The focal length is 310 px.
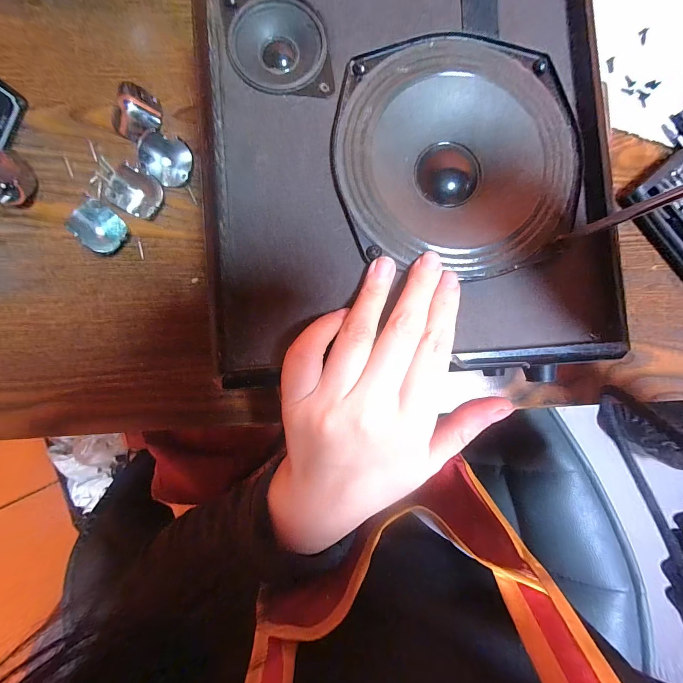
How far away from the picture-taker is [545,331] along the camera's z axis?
0.538 feet

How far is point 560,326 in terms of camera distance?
16.4cm

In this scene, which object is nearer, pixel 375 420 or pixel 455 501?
pixel 375 420

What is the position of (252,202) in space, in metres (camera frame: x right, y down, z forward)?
(-0.044, -0.069, 0.156)

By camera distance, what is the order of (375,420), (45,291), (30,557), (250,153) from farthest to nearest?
(30,557), (45,291), (250,153), (375,420)

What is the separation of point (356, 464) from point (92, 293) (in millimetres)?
230

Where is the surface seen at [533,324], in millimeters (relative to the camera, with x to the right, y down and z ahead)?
(101, -9, 165)

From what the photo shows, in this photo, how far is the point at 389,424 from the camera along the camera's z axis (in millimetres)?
131

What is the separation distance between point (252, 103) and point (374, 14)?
0.262 ft

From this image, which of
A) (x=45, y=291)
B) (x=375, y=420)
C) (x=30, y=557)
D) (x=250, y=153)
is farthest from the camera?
(x=30, y=557)

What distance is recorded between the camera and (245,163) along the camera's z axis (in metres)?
0.157

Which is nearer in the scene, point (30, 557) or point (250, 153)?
point (250, 153)

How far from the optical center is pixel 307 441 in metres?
0.139

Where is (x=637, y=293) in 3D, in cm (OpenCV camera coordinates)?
(25.0, -4.1, 26.6)

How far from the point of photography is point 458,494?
0.838ft

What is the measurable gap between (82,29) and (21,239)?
164mm

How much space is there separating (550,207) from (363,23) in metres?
0.137

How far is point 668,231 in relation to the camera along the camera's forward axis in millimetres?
257

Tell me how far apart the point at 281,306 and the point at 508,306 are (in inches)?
4.67

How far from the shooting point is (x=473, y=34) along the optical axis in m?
0.168

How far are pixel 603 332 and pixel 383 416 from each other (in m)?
0.125

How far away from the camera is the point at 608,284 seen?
0.526ft

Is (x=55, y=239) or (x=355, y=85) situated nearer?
(x=355, y=85)
